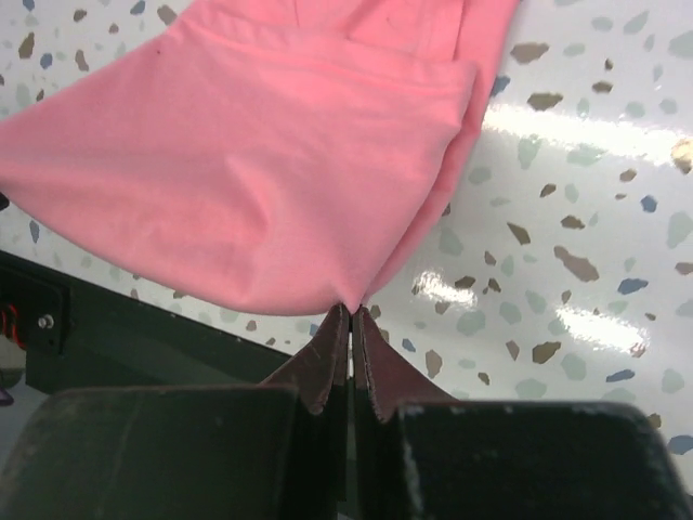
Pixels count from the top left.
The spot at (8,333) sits 420 mm from the camera.
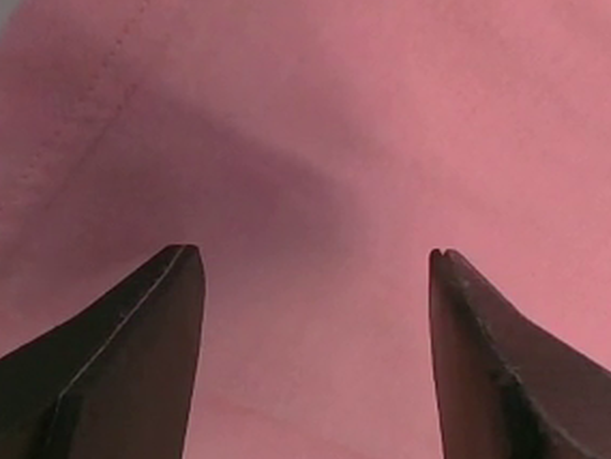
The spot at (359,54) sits 165 mm from the camera.
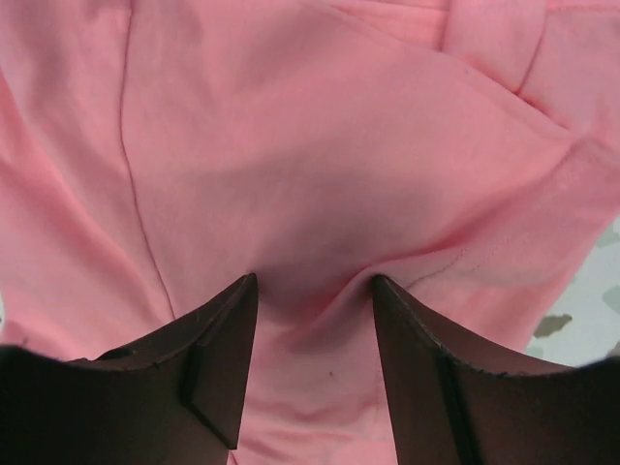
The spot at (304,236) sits 143 mm from the camera.
